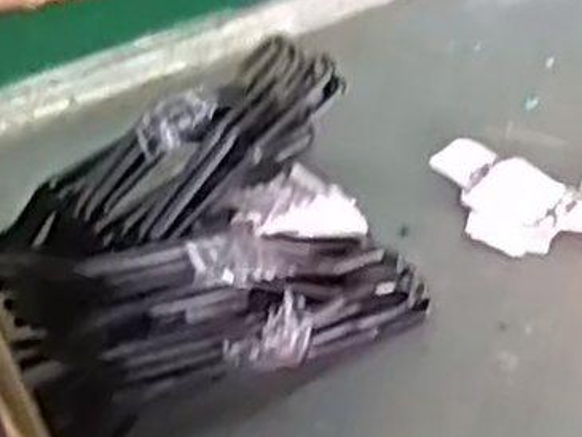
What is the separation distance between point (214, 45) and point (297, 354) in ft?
0.91

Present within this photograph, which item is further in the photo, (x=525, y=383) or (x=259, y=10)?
(x=259, y=10)

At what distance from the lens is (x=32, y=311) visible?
59.1 cm

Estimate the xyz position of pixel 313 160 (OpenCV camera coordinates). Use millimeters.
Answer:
(14, -36, 690)

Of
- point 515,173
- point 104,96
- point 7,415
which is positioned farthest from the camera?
point 104,96

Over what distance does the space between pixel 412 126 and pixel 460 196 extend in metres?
0.06

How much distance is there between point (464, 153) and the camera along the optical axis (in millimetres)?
669

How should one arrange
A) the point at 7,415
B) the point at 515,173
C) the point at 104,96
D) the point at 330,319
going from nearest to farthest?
the point at 7,415
the point at 330,319
the point at 515,173
the point at 104,96

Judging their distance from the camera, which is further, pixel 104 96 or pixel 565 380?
pixel 104 96

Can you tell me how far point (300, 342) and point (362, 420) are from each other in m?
0.06

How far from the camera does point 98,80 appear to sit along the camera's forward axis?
735mm

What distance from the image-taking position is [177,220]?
1.939ft

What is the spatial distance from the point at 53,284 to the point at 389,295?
0.581 feet

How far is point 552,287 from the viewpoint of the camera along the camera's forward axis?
0.63 m

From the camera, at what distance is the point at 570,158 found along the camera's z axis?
2.235ft

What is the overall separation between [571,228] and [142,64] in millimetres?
299

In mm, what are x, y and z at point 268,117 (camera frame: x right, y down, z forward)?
(-13, -58, 636)

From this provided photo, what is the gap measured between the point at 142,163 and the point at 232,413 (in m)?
0.14

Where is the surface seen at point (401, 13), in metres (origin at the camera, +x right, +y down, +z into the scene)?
(0.078, -0.145, 0.781)

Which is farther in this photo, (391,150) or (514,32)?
(514,32)

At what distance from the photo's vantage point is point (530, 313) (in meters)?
0.62

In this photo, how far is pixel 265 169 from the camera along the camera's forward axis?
2.172ft

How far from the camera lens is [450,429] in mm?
571
